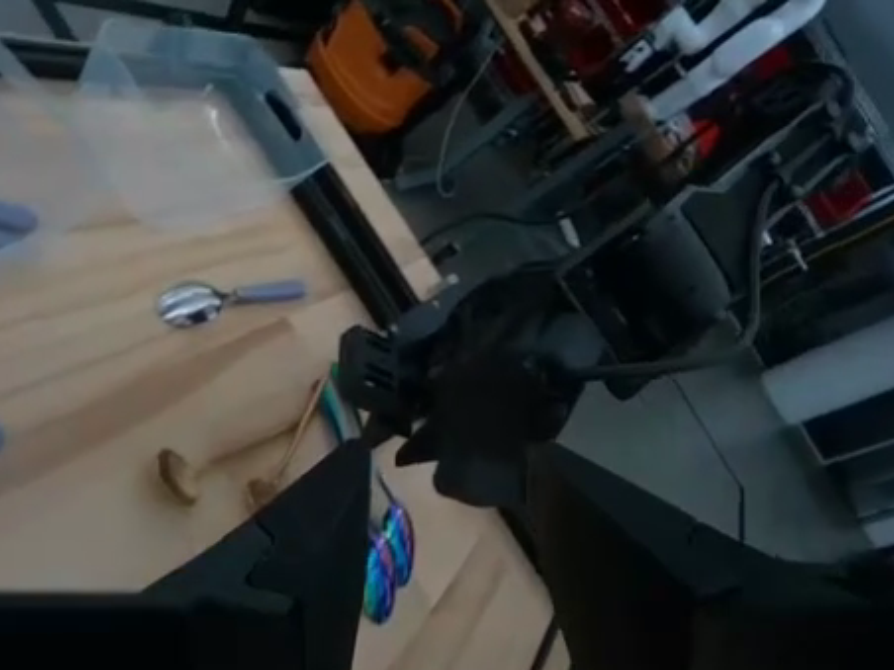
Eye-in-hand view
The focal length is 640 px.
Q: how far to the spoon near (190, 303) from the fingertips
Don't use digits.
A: four hundred twenty-nine millimetres
